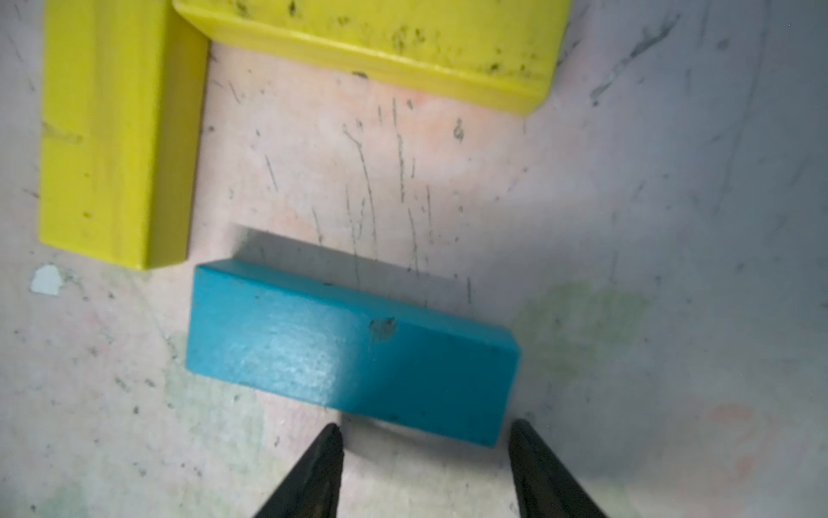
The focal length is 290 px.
Q1. Relative to the gripper, where exactly is the yellow block at 125,65: left/right, above/below, ahead/behind (cm)?
A1. 7.2 cm to the left, 9.7 cm up, 2.0 cm forward.

Q2. Which way is the teal block at 352,351, left or right of the gripper jaws?
A2. Left.

